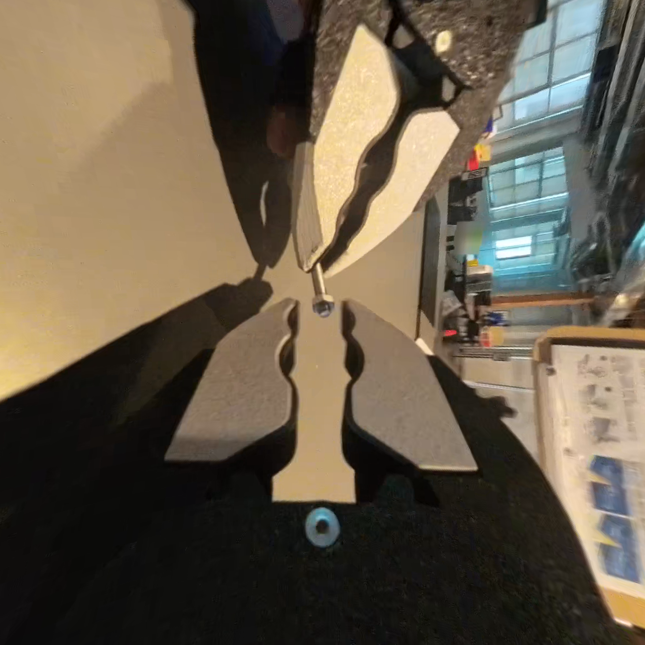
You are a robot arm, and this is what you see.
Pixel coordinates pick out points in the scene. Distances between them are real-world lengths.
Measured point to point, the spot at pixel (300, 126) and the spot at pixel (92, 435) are 14.6 cm apart.
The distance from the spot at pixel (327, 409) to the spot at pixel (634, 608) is 42.0 cm.
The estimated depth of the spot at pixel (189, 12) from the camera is 13.4 cm.
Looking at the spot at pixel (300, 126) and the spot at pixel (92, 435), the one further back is the spot at pixel (300, 126).
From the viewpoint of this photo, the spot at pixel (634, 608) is 32.1 cm away.
